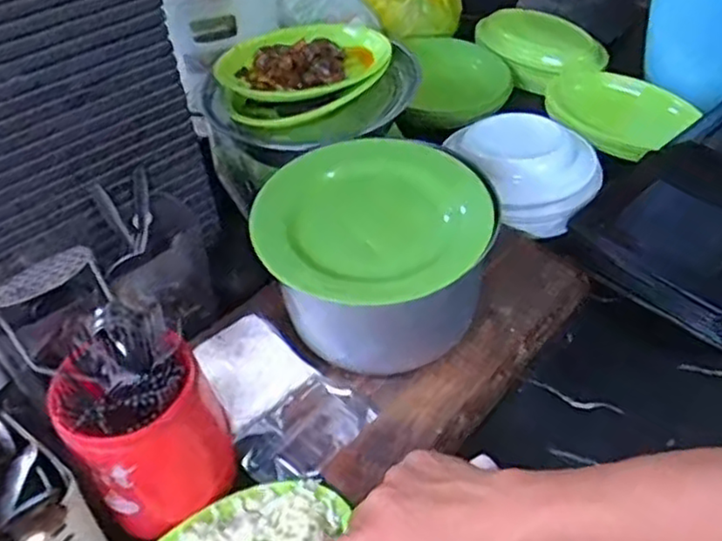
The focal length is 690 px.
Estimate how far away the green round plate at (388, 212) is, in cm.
65.8
